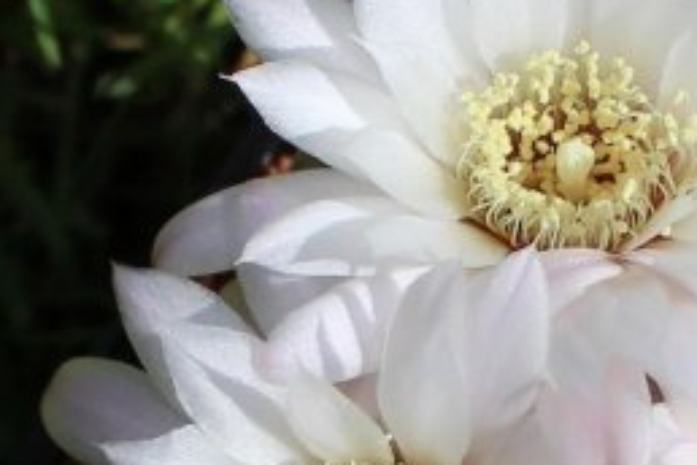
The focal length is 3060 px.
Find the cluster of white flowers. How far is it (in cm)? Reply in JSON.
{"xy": [595, 450], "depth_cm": 16.5}
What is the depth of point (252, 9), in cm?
17.9
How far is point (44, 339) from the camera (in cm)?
24.7
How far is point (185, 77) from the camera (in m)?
0.252
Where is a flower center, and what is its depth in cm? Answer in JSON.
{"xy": [574, 152], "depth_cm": 18.4}
